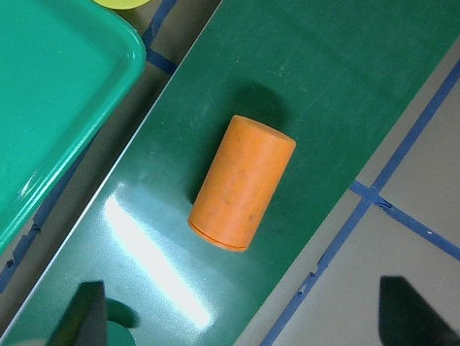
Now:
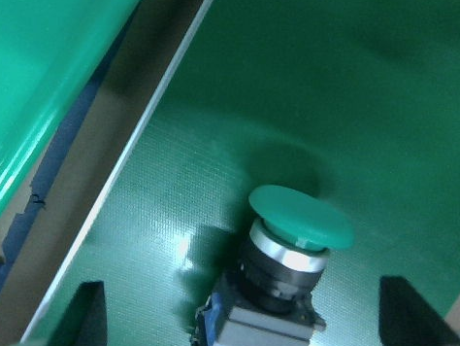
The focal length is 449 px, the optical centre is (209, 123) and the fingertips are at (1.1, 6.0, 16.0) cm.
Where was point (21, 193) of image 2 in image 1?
[28, 223]
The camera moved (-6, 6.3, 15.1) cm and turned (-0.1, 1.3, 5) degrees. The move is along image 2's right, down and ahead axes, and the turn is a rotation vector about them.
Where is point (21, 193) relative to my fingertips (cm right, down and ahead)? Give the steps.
Match in image 1: (28, 223)
Lens distortion: small
Without the rotation = (28, 223) rotated by (0.1, -1.3, -5) degrees = (26, 239)
Disparity in y = 239 - 193 = 46 px
Pixels from centre = 239 - 123 = 116 px
Depth = (focal length × move down - pixels from centre × move ahead) / disparity = (449 × 6.3 - 116 × 15.1) / 46 = (2828.7 - 1751.6) / 46 = 1077.1 / 46 = 23.4 cm
Right of the camera = (x - centre x) × depth / focal length = (21 - 209) × 23.4 / 449 = -9.8 cm
Down from the camera = (y - centre y) × depth / focal length = (193 - 123) × 23.4 / 449 = 3.6 cm
From the fingertips = (right, down, depth) - fingertips = (-9.8, 3.6, 23.4) - (1.1, 6.0, 16.0) = (-10.9, -2.4, 7.4) cm
Is that point where the fingertips would close? no
